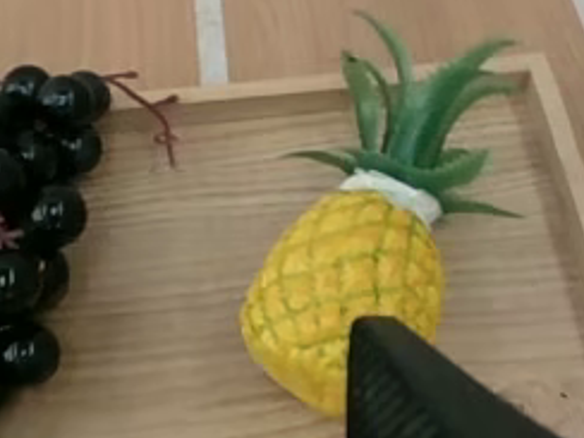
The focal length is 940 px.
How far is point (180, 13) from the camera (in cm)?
42.7
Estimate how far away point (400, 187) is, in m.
0.29
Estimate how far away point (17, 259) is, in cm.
29.1
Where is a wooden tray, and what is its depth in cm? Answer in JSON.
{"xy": [156, 432], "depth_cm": 30.7}
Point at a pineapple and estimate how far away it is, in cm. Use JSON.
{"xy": [360, 257], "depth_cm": 27.0}
